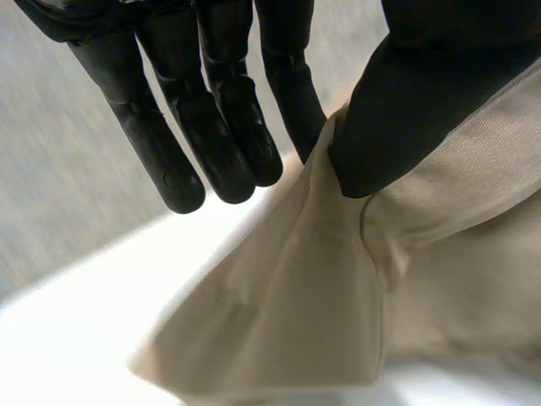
Give an estimate of the distance between the spot at (17, 262) and the spot at (81, 70).
1: 50.8 cm
2: 25.0 cm
3: 17.5 cm
4: 35.6 cm
-> 4
Give an estimate of the distance between the spot at (9, 217) and the spot at (59, 299).
1: 11.4 cm
2: 18.6 cm
3: 30.6 cm
-> 2
Give an estimate of the distance between the spot at (341, 96) and the spot at (257, 68).
1: 20.4 cm
2: 9.5 cm
-> 1
which is deeper the spot at (257, 68) or the spot at (59, 299)
1: the spot at (257, 68)
2: the spot at (59, 299)
-> 1
please estimate depth for the spot at (9, 217)
1: 40.4 cm
2: 28.8 cm
3: 56.5 cm
-> 3
Is it the case that the spot at (341, 96) lies farther from the camera than the spot at (81, 70)?
1: No
2: Yes
-> 2
Would you say the spot at (17, 262) sits under 82 cm away from the camera?
1: No
2: Yes
-> 2
